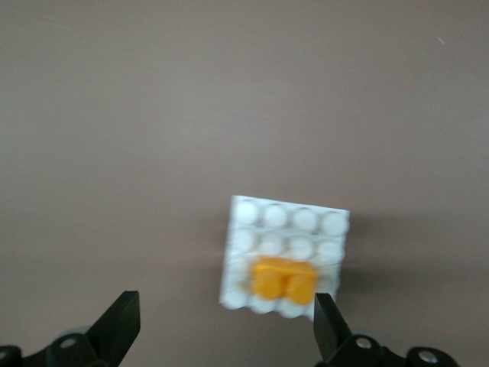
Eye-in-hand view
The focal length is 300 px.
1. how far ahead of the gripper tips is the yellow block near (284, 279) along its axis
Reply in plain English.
131 millimetres along the approach axis.
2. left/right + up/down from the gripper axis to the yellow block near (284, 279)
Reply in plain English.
Move the gripper 48 millimetres right and 43 millimetres down.
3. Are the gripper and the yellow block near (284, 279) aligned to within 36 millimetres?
nope
